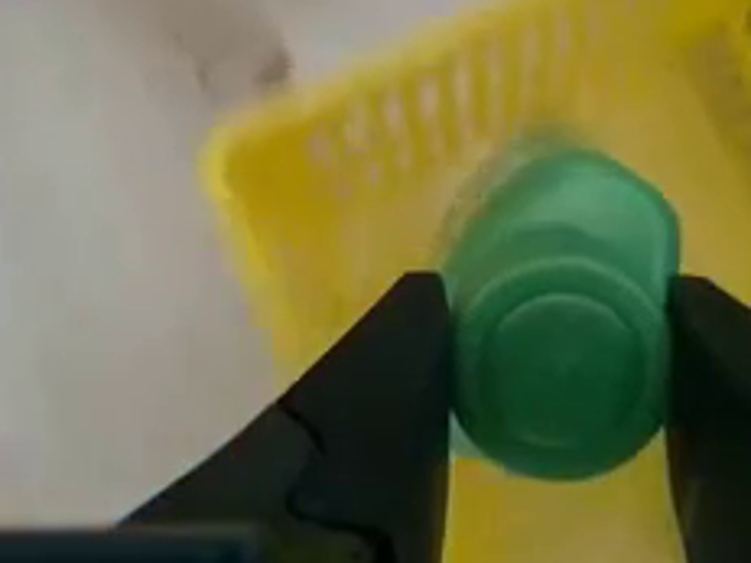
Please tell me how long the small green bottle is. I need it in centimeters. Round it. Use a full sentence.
The true length of the small green bottle, not its pixel size, is 3cm.
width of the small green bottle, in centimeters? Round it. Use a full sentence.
The span of the small green bottle from edge to edge is 2cm.
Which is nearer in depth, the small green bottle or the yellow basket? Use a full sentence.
Between the small green bottle and the yellow basket, the one more in the foreground is the small green bottle.
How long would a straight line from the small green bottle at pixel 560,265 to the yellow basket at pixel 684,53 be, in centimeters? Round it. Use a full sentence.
A straight line from the small green bottle at pixel 560,265 to the yellow basket at pixel 684,53 would be 14cm long.
